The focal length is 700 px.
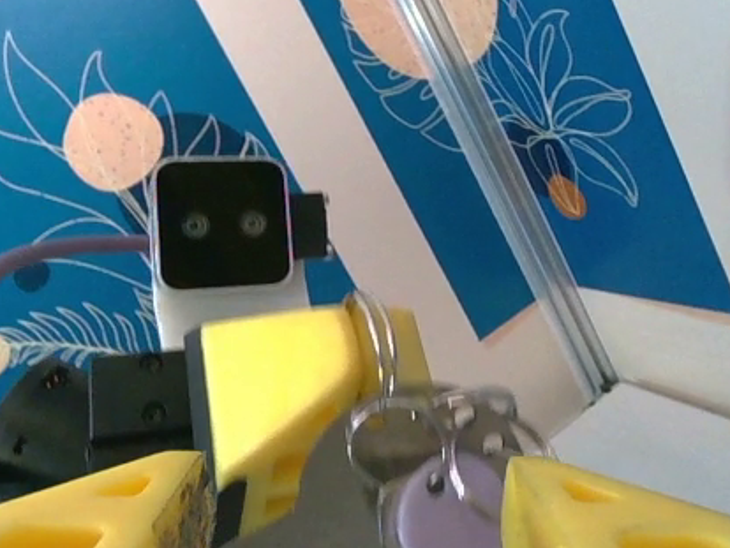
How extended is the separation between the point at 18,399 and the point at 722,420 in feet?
2.40

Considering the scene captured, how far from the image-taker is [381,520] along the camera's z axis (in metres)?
0.13

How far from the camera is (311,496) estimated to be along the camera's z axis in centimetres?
13.5

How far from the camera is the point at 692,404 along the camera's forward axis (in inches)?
32.04

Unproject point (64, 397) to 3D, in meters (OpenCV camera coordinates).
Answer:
(-0.112, 0.046, 0.257)

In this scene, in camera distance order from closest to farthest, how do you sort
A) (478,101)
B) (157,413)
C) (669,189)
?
(157,413), (669,189), (478,101)

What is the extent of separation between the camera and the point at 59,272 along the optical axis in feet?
2.35

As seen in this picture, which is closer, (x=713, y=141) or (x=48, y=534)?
(x=48, y=534)

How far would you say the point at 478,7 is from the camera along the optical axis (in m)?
0.76

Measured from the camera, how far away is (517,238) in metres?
0.90

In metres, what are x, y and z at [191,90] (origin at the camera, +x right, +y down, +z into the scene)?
(-0.192, -0.202, 0.749)

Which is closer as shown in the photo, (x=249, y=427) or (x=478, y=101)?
(x=249, y=427)

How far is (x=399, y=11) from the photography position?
2.703ft

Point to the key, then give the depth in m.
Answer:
(448, 545), 0.118 m

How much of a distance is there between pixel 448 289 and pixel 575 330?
189 mm

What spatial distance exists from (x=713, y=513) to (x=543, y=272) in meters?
0.85

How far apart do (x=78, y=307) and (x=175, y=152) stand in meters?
0.20

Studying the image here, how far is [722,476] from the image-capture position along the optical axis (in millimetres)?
693
